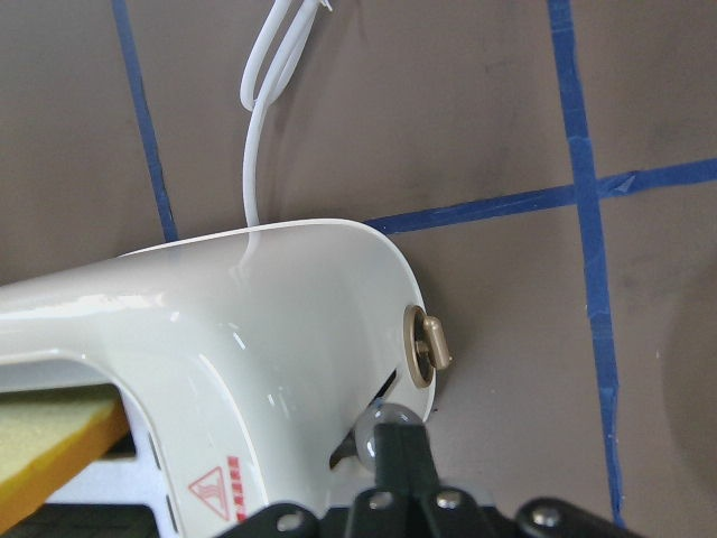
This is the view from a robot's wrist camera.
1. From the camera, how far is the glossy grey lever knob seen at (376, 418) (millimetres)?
The depth is 165 millimetres.
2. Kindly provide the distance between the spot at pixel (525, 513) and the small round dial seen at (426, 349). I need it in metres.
Looks like 0.139 metres.
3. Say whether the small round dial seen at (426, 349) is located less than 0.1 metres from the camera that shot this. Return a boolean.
False
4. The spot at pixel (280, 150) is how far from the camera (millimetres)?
295 millimetres or so.
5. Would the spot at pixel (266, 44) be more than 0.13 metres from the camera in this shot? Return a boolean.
True
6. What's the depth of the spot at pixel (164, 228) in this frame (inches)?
13.0 inches, roughly.
